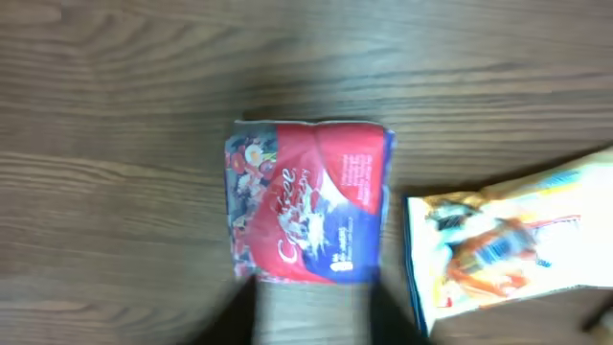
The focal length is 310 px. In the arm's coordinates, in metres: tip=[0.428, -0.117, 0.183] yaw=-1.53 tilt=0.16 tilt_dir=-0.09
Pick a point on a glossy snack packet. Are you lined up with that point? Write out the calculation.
Glossy snack packet: at (307, 169)
Where the gripper would land: (302, 166)
Error right in the image ≈ 0.004 m
Error up in the image ≈ -0.002 m
Image right, in the arm's axes = (cos(yaw), sin(yaw)) = (cos(-1.53), sin(-1.53)) = (0.041, -0.999)
Image up, in the arm's axes = (-sin(yaw), cos(yaw)) = (0.999, 0.041)
Move = error right × image right + error up × image up = 0.004 × (0.041, -0.999) + (-0.002) × (0.999, 0.041) = (-0.002, -0.004) m
New position = tip + move = (0.428, -0.117) + (-0.002, -0.004) = (0.426, -0.121) m
Length of the move = √((-0.002)² + (-0.004)²) = 0.004 m
Lined up (within 0.02 m)? 0.004 < 0.02, so yes
